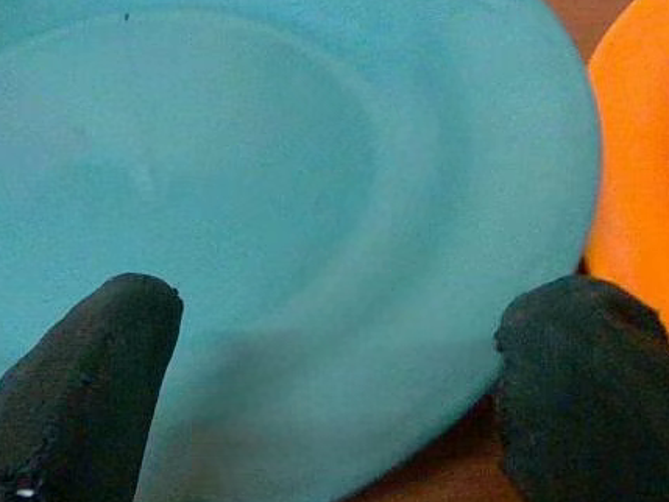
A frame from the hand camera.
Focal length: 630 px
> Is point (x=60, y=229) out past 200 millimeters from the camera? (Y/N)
N.
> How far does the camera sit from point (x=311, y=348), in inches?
About 4.8 inches.
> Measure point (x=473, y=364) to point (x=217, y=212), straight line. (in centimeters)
About 7.5 centimeters.
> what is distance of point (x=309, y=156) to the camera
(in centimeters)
About 16.5 centimeters.
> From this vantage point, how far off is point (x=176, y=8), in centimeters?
About 20.5 centimeters.
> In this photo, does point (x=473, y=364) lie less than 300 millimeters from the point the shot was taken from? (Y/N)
Y.
